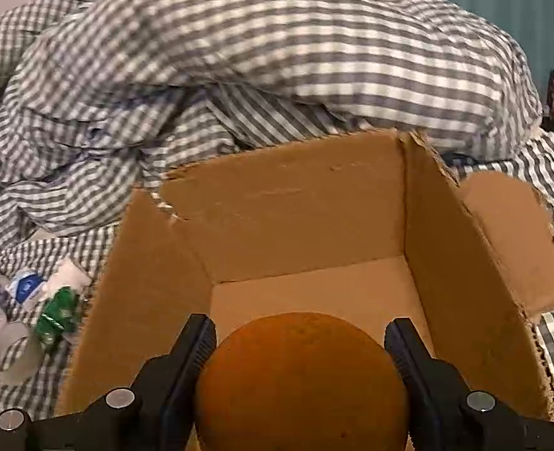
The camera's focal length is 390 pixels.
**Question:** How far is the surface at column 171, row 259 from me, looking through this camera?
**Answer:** About 35 centimetres.

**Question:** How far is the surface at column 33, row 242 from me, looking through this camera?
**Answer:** About 58 centimetres.

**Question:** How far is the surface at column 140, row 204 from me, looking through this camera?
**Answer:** About 33 centimetres.

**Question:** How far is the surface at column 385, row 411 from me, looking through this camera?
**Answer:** About 8 centimetres.

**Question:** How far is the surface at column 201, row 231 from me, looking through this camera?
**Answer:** About 38 centimetres.

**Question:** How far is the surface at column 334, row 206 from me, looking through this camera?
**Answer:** About 36 centimetres.

